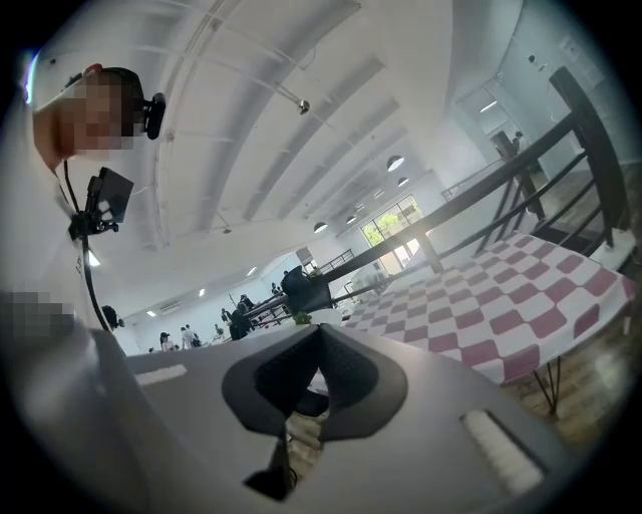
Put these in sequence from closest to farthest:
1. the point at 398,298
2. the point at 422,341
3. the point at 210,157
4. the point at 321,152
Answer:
the point at 422,341 < the point at 398,298 < the point at 210,157 < the point at 321,152

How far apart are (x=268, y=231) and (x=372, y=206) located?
4.205 m

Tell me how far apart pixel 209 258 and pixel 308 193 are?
3672 mm

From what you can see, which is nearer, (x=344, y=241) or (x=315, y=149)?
(x=315, y=149)

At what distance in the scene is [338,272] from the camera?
1.130 meters

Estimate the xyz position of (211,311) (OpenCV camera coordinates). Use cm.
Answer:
(-355.0, 184.2, 408.3)

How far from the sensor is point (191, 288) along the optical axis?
3080 mm

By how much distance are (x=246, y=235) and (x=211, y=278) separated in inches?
66.37

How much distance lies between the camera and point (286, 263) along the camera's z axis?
5425 mm

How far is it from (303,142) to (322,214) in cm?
325.3

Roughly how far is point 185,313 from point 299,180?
5552mm

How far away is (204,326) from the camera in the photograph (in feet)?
12.407

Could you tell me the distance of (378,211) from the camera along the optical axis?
5.691 m

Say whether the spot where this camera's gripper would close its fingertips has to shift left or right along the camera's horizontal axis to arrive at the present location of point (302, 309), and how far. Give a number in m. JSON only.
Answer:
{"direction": "left", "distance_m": 0.153}

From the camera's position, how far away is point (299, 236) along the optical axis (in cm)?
557.9

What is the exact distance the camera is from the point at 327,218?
6.281m

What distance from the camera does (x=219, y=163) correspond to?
2461 mm

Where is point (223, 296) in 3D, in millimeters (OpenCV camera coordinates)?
(-3279, 1407, 4452)

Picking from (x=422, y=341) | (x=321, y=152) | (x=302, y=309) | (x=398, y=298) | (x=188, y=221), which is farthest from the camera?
(x=321, y=152)

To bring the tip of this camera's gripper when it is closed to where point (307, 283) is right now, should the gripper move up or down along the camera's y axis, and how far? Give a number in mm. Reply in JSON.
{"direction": "down", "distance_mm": 166}

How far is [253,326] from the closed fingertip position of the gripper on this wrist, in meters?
2.981

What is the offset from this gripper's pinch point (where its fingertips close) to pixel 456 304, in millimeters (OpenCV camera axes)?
(495, 128, 318)

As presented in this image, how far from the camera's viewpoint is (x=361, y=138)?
3581mm

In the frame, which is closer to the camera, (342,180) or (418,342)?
(418,342)

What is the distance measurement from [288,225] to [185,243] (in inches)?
134.68

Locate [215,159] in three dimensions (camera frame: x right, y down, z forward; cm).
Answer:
(-208.0, -186.8, 231.6)

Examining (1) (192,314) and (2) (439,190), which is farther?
(2) (439,190)
